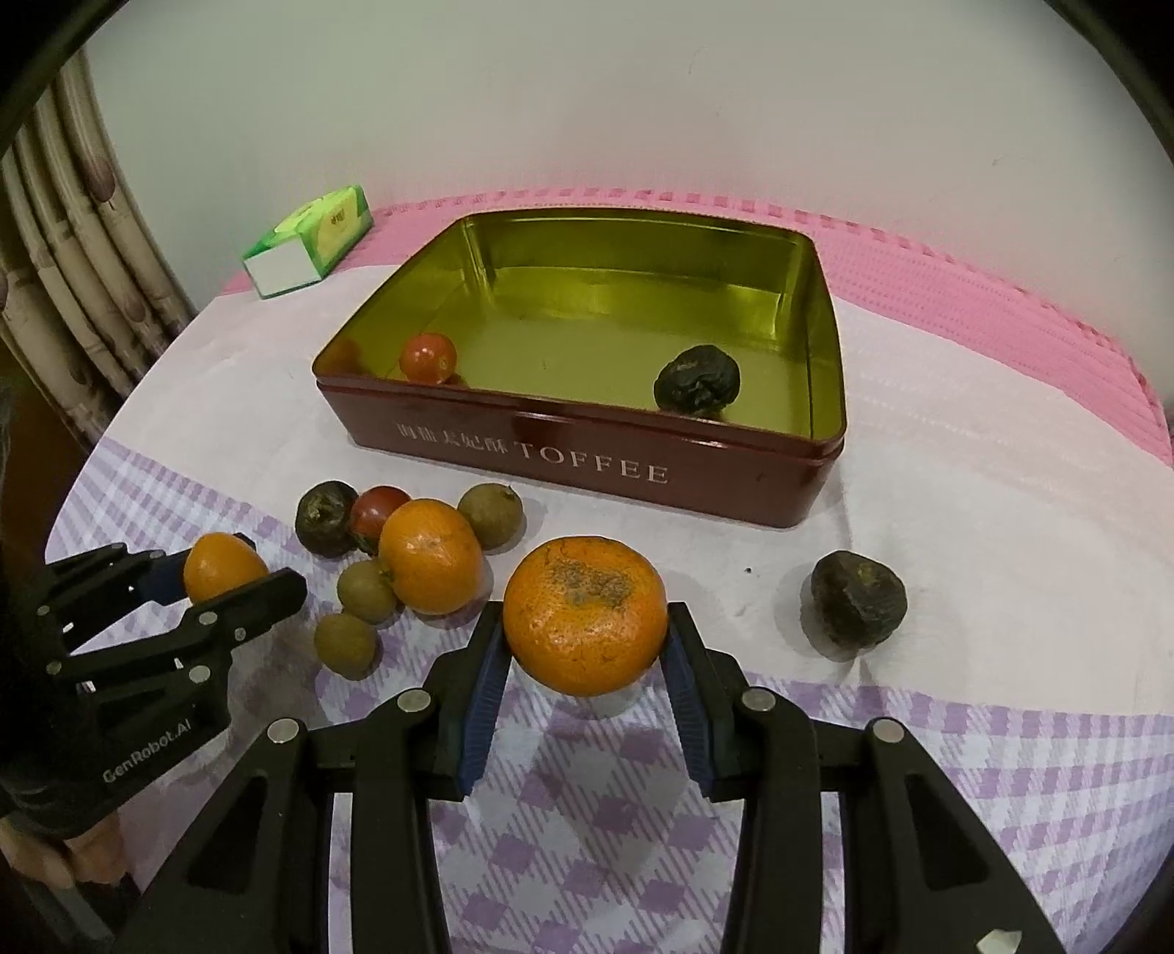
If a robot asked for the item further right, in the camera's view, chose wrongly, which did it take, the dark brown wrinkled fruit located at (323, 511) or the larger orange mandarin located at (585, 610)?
the dark brown wrinkled fruit
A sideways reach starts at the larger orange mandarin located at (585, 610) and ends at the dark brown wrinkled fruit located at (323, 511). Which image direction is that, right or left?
left
